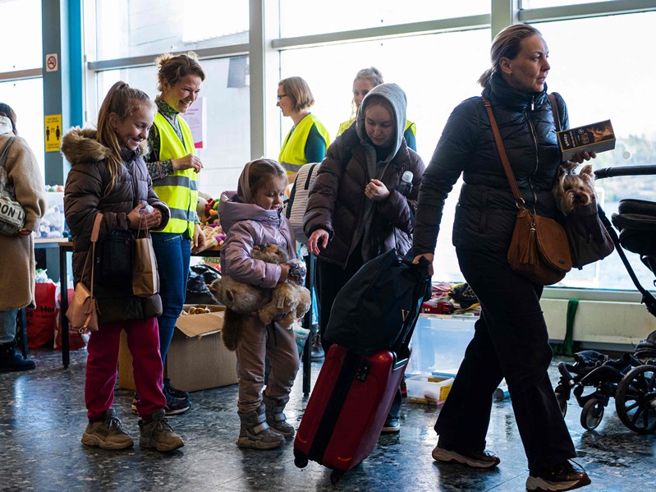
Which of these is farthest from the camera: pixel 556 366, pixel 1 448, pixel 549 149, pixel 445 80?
pixel 445 80

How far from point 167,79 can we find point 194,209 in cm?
58

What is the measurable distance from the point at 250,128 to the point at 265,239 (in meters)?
3.84

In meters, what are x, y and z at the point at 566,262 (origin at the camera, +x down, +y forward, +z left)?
(0.05, 2.63, -0.71)

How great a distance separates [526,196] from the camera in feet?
8.75

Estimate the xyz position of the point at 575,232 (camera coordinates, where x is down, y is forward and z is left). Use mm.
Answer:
(-43, 2672, -754)

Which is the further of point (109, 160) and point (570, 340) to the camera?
point (570, 340)

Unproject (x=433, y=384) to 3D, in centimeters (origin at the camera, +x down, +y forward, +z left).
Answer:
(65, 407, -50)

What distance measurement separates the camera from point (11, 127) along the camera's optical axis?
16.2ft

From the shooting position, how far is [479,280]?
2.71 m

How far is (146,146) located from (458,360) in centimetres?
202

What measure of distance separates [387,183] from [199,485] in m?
1.29

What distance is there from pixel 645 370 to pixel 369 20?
3.87 meters

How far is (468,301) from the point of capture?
426 cm

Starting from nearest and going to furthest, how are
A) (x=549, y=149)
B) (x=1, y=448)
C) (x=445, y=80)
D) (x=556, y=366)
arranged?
(x=549, y=149) → (x=1, y=448) → (x=556, y=366) → (x=445, y=80)

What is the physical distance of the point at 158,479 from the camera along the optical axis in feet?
9.36

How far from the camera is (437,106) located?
624 cm

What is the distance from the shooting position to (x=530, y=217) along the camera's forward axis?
262 centimetres

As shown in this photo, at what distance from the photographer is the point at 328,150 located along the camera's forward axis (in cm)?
334

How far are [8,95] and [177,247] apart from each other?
6.19 meters

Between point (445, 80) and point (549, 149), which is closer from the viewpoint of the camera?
point (549, 149)

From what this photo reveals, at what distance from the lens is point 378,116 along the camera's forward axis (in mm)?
3145

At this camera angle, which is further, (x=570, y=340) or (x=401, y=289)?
(x=570, y=340)
